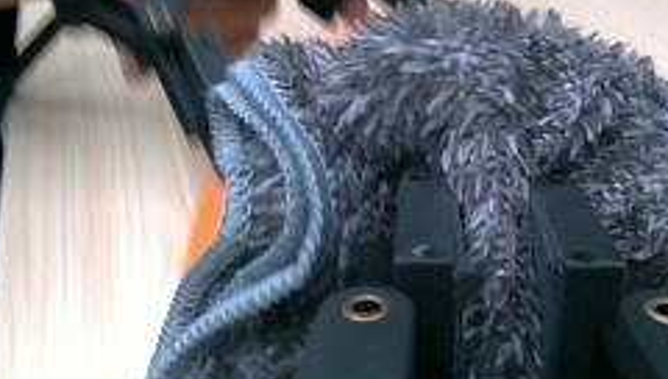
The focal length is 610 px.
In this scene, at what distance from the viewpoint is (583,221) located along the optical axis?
0.078 meters

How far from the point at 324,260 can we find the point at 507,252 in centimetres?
2.8

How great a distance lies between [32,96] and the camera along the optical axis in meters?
0.368

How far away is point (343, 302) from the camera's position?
2.80 inches

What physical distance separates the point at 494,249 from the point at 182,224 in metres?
0.218

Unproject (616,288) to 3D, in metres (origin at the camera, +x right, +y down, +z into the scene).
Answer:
(0.034, 0.012, 0.069)

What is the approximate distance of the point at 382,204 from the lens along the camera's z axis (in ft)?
0.317

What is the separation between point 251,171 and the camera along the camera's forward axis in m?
0.104

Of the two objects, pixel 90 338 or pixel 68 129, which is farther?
pixel 68 129

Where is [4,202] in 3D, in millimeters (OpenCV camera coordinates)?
(-152, 5, 307)

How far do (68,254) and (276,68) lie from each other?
0.642 feet

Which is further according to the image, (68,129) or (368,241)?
(68,129)

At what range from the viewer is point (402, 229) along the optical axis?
80 mm

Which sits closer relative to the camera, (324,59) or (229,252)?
(229,252)

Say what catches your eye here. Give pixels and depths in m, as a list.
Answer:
- cloth (610, 137): 0.099 m

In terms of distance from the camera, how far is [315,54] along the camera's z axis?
0.122 meters

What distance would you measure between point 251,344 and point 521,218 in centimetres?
4.5

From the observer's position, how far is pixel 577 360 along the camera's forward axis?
73 mm
